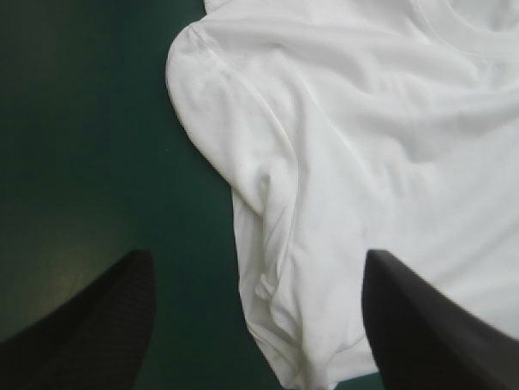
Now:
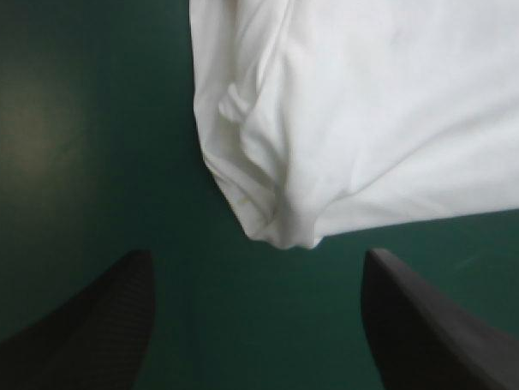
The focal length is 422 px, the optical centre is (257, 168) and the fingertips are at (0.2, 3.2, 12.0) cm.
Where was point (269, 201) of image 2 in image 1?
[295, 357]
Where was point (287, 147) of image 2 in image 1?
[300, 316]
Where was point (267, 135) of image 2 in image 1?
[287, 309]
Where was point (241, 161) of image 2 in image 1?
[272, 327]
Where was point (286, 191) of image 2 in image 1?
[303, 348]
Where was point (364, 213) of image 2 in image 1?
[363, 362]
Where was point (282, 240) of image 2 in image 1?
[306, 386]
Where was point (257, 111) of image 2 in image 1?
[278, 292]
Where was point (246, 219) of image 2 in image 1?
[280, 373]
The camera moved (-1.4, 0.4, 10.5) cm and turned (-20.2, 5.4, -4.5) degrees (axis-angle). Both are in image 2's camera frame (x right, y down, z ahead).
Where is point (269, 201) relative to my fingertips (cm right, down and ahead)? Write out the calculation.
Same point in image 1: (295, 357)
Lens distortion: small
With the camera's turn undone = (295, 357) rotated by (20.2, -5.4, 4.5) degrees = (245, 197)
Shift in x = 245 - 269 = -24 px
Pixels from centre = 245 - 257 = -12 px
Depth = (focal length * move right - pixels from centre * move ahead) / shift = (422 * (-1.4) - (-12) * 10.5) / (-24) = (-590.8 - (-126)) / (-24) = -464.8 / (-24) = 19.4 cm
Right of the camera = (x - centre x) * depth / focal length = (269 - 257) * 19.4 / 422 = 0.6 cm
Down from the camera = (y - centre y) * depth / focal length = (201 - 168) * 19.4 / 422 = 1.5 cm
Offset = (right, down, depth) - fingertips = (0.6, 1.5, 19.4) - (0.2, 3.2, 12.0) = (0.4, -1.7, 7.4) cm
If I closed now, would that point be between the fingertips? no
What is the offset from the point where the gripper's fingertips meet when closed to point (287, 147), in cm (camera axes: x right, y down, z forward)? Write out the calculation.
Same point in image 1: (300, 316)
Lens distortion: small
With the camera's turn undone = (300, 316) rotated by (20.2, -5.4, 4.5) degrees = (253, 163)
Shift in x = 253 - 287 = -34 px
Pixels from centre = 253 - 257 = -4 px
Depth = (focal length * move right - pixels from centre * move ahead) / shift = (422 * (-1.4) - (-4) * 10.5) / (-34) = (-590.8 - (-42)) / (-34) = -548.8 / (-34) = 16.1 cm
Right of the camera = (x - centre x) * depth / focal length = (287 - 257) * 16.1 / 422 = 1.1 cm
Down from the camera = (y - centre y) * depth / focal length = (147 - 168) * 16.1 / 422 = -0.8 cm
Offset = (right, down, depth) - fingertips = (1.1, -0.8, 16.1) - (0.2, 3.2, 12.0) = (0.9, -4.0, 4.1) cm
If I closed now, would that point be between the fingertips? no
